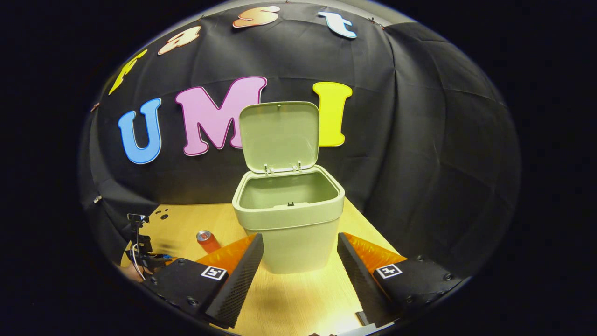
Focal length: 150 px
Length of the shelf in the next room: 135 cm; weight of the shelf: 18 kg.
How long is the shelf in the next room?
The shelf in the next room is 135 cm long.
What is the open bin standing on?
A light wooden tabletop
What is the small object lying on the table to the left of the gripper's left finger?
It is a reddish-orange drink can lying on its side.
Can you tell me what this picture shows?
A fisheye view from a gripper shows an open pale-green bin and a reddish can on a wooden table, with colorful letters on a black cloth backdrop behind them.
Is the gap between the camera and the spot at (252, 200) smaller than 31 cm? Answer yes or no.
no
